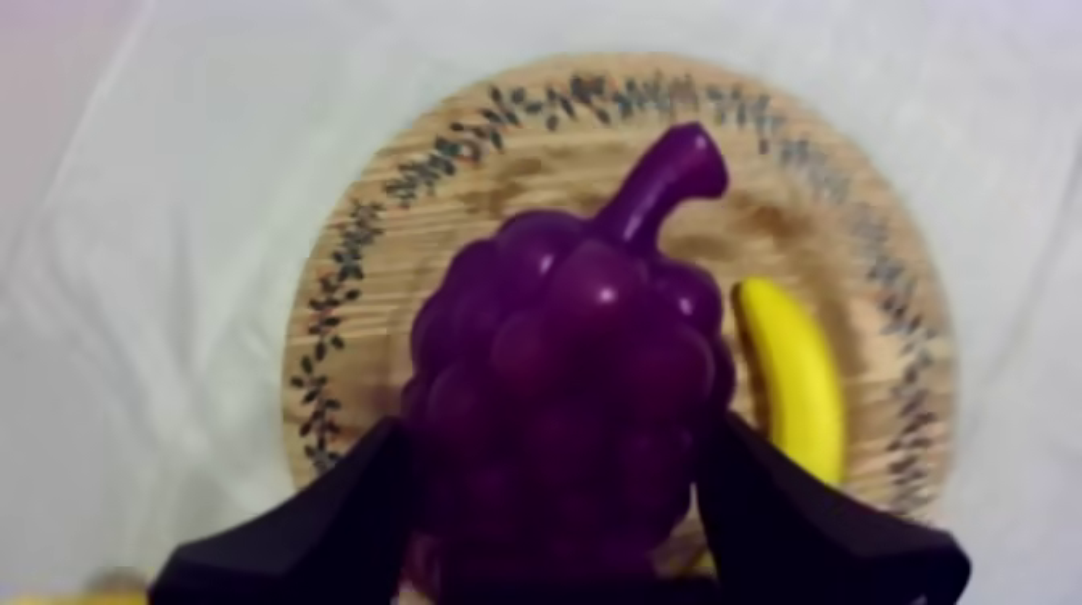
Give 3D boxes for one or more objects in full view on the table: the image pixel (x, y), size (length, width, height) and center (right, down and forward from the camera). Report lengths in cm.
yellow object: [792, 353]; [8.9, 3.2, 3.6]; [10.7, 3.3, 25.0] cm

